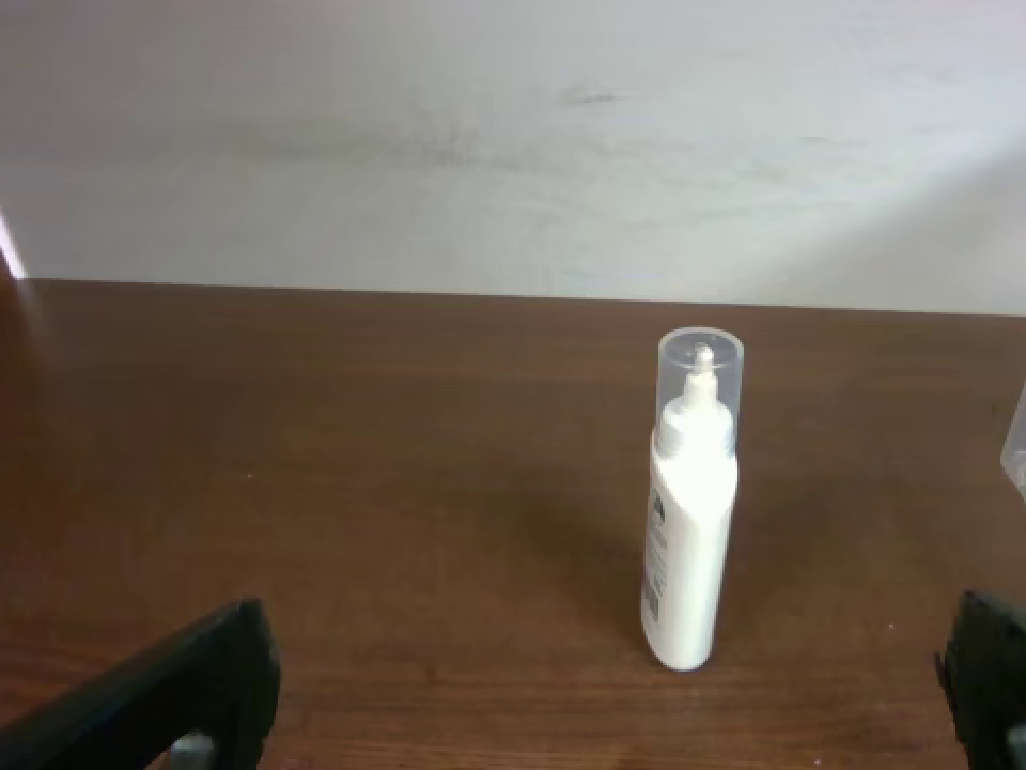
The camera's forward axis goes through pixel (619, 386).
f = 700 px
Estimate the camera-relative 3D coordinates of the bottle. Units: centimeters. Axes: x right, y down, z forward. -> (2.6, 2.8, 24.5)
